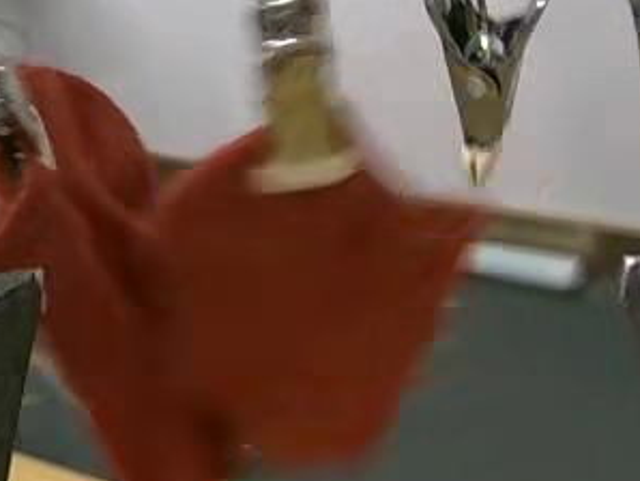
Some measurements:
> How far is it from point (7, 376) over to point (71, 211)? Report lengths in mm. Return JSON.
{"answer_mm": 166}
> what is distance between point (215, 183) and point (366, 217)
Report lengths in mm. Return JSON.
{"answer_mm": 47}
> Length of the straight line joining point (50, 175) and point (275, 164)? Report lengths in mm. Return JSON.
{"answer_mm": 74}
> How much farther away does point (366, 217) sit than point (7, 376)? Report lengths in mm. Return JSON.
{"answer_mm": 154}
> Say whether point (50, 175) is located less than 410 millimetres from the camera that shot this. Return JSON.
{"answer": true}
